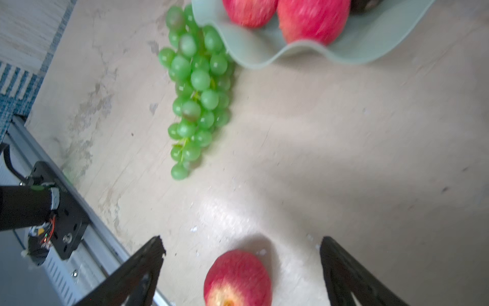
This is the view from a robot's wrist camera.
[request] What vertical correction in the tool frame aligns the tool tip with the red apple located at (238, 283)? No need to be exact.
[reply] The up/down offset of the red apple located at (238, 283) from the tool axis, in gripper coordinates, is 2 inches down.
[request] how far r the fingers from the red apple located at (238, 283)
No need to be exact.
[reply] Around 2 inches to the red apple located at (238, 283).
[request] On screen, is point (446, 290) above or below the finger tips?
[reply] Point (446, 290) appears below the finger tips in the photo.
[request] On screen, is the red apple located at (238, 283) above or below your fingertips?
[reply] In the image, the red apple located at (238, 283) is below the fingertips.
